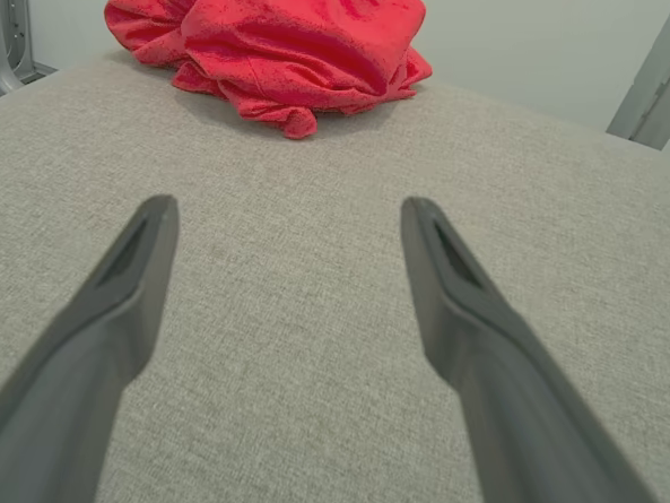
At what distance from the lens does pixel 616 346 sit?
0.274m

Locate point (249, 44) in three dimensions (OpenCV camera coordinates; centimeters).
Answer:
(-5.1, -12.5, 31.7)

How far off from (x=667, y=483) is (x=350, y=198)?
184 millimetres

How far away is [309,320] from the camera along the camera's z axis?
24.6 cm

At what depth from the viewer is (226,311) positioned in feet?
0.786

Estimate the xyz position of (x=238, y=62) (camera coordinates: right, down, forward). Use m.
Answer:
(-0.058, -0.116, 0.323)

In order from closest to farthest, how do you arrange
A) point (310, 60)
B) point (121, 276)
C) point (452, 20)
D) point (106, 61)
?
point (121, 276) < point (310, 60) < point (106, 61) < point (452, 20)

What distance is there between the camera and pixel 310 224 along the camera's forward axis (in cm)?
28.9

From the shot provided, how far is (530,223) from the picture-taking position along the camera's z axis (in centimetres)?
33.3

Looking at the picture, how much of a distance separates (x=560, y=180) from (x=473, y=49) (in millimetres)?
432

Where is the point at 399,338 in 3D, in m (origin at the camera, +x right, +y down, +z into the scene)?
(0.027, 0.037, 0.250)

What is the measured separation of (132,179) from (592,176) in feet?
1.003

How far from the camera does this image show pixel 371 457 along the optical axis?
213 mm

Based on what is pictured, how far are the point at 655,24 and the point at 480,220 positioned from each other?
0.538 metres

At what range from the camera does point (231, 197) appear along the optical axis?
0.960 feet

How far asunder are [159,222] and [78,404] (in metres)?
0.035

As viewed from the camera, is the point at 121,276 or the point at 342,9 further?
the point at 342,9

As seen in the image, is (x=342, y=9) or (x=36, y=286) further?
(x=342, y=9)

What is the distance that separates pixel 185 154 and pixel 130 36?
0.147m

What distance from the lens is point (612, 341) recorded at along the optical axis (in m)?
0.276

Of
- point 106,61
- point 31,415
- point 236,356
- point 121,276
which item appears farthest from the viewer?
point 106,61

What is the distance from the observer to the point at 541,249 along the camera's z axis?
31.5 cm

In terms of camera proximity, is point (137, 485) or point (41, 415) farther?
point (137, 485)
